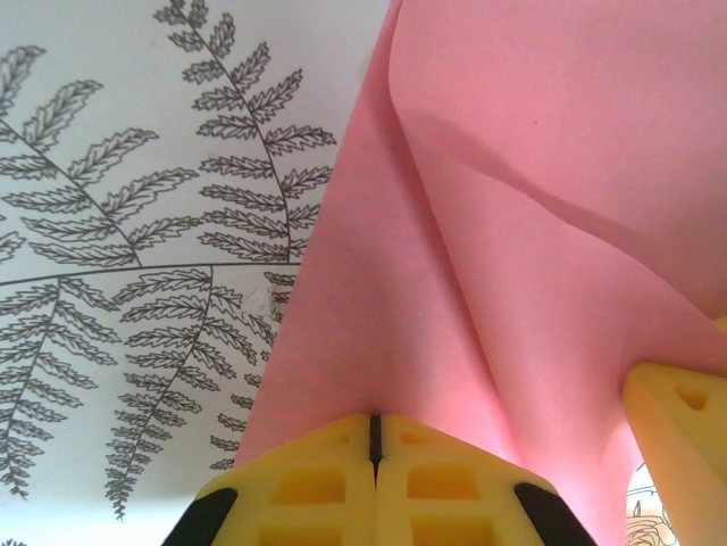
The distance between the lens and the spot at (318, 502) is 7 centimeters.
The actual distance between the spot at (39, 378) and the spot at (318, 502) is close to 5 centimeters.
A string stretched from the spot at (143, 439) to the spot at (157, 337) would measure 2 centimeters.
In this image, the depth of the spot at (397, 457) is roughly 7 centimeters.
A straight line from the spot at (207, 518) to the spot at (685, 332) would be 9 centimeters long.
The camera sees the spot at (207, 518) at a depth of 6 centimeters.
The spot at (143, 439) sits 8 centimeters from the camera.
